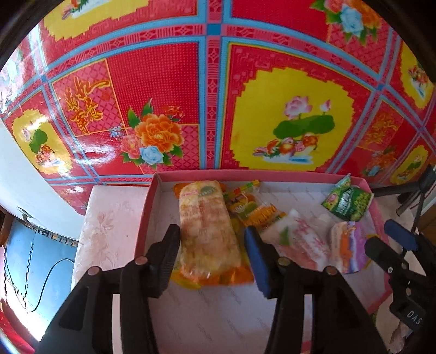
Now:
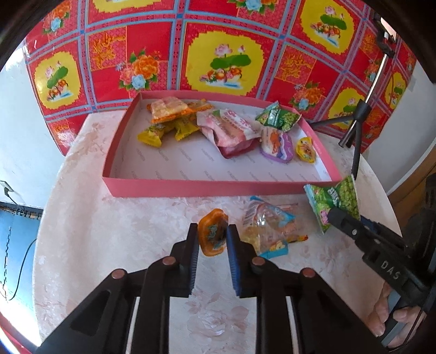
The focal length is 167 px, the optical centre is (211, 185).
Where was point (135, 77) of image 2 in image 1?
[144, 149]
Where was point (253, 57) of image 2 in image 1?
[338, 120]
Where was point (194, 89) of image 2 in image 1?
[244, 167]
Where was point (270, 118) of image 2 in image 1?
[341, 204]
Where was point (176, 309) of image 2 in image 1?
out of view
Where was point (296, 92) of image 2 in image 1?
[371, 160]
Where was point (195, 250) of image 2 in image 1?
on the gripper
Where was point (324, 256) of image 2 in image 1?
out of view
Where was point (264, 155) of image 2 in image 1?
hidden
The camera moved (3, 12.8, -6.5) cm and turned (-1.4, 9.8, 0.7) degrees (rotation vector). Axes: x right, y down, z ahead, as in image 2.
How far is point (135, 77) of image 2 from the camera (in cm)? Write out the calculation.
Match in image 1: (144, 149)
Lens distortion: too large to triangulate
Depth by eye ≈ 19.5 cm
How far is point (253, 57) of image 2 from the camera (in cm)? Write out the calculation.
Match in image 1: (338, 120)
Lens distortion: too large to triangulate
Depth by eye ≈ 18.9 cm
